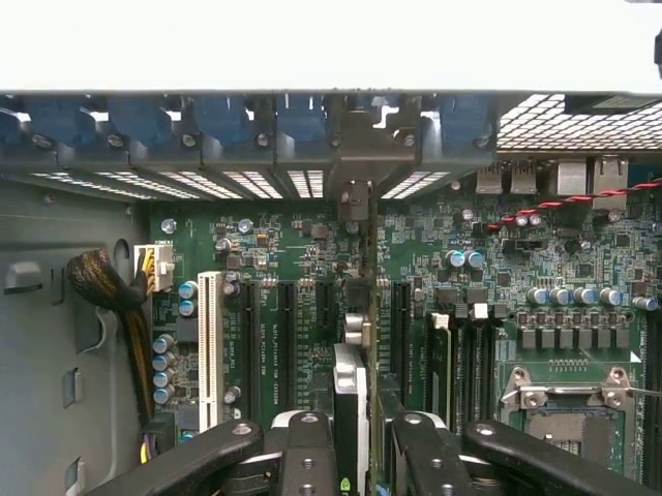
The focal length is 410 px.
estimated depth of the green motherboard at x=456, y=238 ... 22.3 centimetres
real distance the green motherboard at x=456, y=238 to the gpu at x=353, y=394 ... 11.7 centimetres
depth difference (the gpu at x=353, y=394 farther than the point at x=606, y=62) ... 6.9 centimetres
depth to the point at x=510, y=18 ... 7.2 centimetres
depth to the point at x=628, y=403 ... 22.5 centimetres
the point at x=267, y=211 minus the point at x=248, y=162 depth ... 10.8 centimetres
